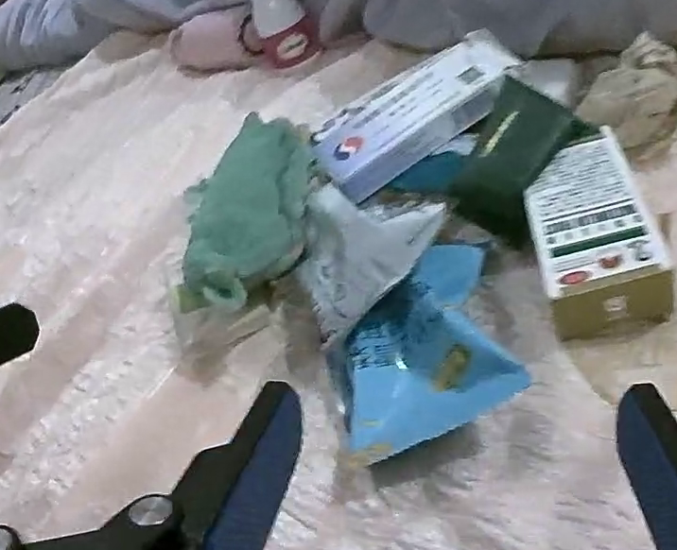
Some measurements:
**Estimate the distance between the camera and the blue wrapper @ [417, 379]. Use millimetres.**
223 mm.

**Estimate the distance between the camera and the spot at pixel [526, 133]. Use millimetres.**
260 mm.

**Estimate the distance between the camera and the white-and-green box @ [601, 237]. Use millimetres.**
214 mm.

**Estimate the distance between the camera and the spot at pixel [269, 497]. Use millimetres.**
100 mm.

**Estimate the distance between the camera and the spot at pixel [425, 109]. Use millimetres.**
303 mm.

**Estimate the distance between the camera and the spot at pixel [579, 338]. Use millimetres.**
219 mm.

